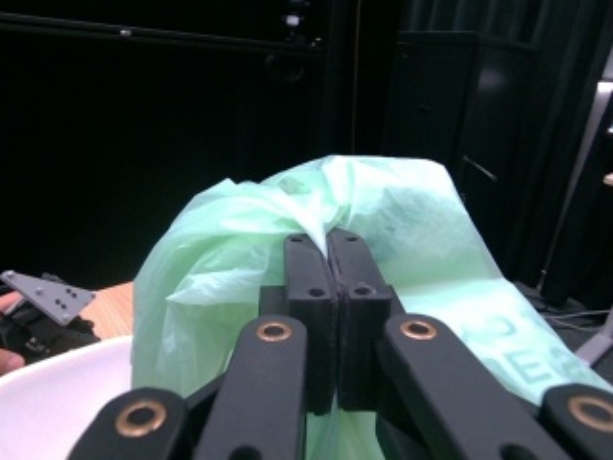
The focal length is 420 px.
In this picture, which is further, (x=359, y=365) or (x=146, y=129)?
(x=146, y=129)

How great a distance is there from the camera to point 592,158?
72.39 inches

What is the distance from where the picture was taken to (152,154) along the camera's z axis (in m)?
1.341

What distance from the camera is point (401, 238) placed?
128 mm

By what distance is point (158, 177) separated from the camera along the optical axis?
54.48 inches

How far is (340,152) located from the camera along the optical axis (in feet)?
5.498

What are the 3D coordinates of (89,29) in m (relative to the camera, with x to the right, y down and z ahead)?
(-0.558, -0.514, 1.033)

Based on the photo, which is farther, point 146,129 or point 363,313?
point 146,129

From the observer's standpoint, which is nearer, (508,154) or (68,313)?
(68,313)

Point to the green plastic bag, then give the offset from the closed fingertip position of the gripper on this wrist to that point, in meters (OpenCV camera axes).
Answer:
(378,230), offset (0.019, -0.006, 0.015)

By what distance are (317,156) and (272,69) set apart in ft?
1.192

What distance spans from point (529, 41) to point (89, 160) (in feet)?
6.351

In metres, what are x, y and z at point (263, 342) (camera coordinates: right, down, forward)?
(-0.007, 0.018, 0.066)

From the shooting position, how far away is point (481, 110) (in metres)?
1.633

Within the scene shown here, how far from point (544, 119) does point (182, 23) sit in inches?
63.24

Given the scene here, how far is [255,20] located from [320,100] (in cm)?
36.8

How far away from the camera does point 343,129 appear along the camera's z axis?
1645 mm

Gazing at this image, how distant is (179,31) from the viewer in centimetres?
124.2
